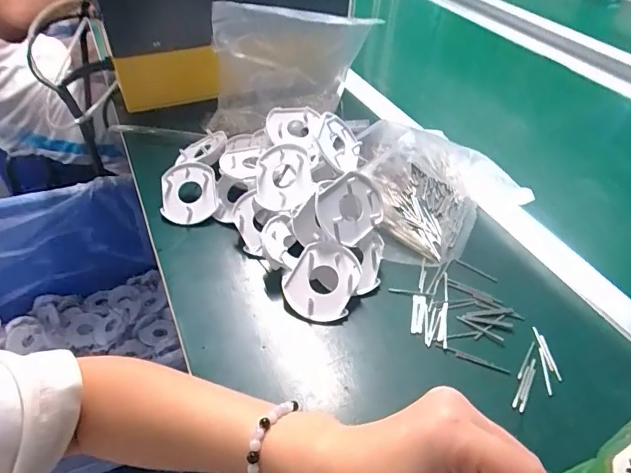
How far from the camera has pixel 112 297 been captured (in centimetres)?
86.8

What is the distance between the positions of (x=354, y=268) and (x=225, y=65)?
1.001 feet

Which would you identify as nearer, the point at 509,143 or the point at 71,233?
the point at 71,233

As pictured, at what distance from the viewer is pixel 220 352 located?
0.364 meters

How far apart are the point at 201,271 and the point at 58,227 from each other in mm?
474

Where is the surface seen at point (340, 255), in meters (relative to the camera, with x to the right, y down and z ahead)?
(0.023, 0.017, 0.400)

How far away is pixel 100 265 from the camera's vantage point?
844 mm

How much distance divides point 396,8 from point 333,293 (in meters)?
1.536

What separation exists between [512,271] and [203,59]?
453 mm

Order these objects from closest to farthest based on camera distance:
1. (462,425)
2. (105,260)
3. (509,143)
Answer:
(462,425) < (105,260) < (509,143)

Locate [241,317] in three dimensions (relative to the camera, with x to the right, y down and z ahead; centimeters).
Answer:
(-6.4, 7.0, 38.4)

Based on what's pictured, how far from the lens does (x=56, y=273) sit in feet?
2.691

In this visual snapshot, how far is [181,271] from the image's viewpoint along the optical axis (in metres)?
0.425

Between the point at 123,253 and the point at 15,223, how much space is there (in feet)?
0.589

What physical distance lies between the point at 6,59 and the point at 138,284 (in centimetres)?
53.5

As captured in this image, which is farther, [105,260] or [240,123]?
[105,260]

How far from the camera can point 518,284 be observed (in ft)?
1.410

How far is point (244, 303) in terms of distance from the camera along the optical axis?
39.6 cm

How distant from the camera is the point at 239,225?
0.445 meters

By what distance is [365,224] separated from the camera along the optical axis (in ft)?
1.373

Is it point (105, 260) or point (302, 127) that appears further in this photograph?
point (105, 260)

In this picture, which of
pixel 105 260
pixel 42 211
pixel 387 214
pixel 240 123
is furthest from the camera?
pixel 105 260

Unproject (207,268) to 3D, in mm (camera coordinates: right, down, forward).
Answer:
(-104, 31, 428)
